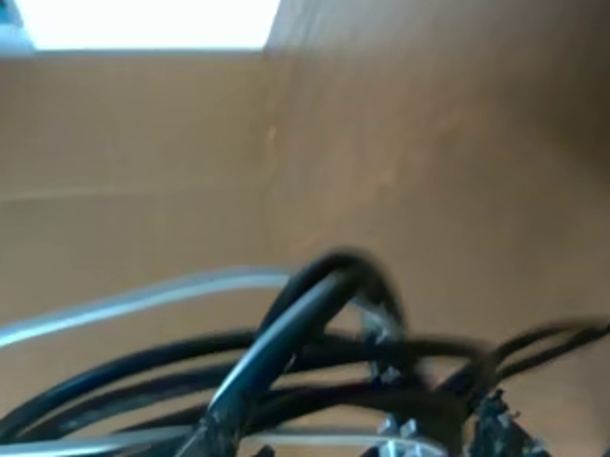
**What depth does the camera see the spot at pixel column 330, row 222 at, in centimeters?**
72.4

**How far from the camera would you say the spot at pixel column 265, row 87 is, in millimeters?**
1031

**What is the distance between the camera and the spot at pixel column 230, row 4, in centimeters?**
90.0

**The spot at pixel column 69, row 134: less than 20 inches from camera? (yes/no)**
No

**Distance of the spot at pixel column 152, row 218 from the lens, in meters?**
0.962

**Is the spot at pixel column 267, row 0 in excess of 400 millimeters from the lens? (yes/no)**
Yes

